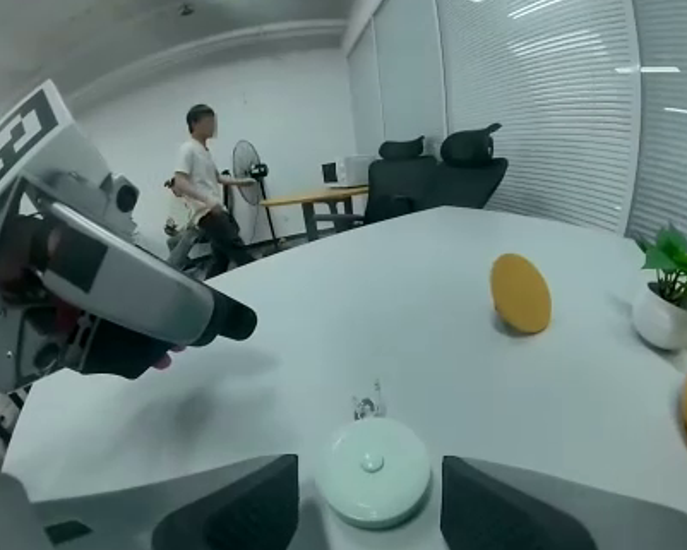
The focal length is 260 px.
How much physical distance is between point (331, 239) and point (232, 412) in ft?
1.40

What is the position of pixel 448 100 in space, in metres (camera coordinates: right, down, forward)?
(0.600, -1.090, 1.418)

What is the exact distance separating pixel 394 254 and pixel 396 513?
0.35 meters

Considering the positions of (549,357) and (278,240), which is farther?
(278,240)

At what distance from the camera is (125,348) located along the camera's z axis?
128 mm

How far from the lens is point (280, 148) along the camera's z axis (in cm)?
349.1

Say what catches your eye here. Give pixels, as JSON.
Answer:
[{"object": "tape measure", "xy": [374, 473]}]

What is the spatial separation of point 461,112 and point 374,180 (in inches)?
30.00

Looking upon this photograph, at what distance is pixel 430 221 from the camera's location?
0.60m

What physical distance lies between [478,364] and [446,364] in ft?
0.08

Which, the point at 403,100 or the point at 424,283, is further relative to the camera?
the point at 403,100

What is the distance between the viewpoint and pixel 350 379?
16.3 cm

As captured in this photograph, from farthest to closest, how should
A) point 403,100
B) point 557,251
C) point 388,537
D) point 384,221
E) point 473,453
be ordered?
1. point 403,100
2. point 384,221
3. point 557,251
4. point 473,453
5. point 388,537

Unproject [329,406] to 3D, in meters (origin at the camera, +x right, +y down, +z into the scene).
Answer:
(-0.009, 0.079, 0.143)

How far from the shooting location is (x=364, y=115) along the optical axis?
305.7cm

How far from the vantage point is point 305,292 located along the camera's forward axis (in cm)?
31.1

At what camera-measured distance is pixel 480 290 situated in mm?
254

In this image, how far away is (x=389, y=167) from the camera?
181.4cm
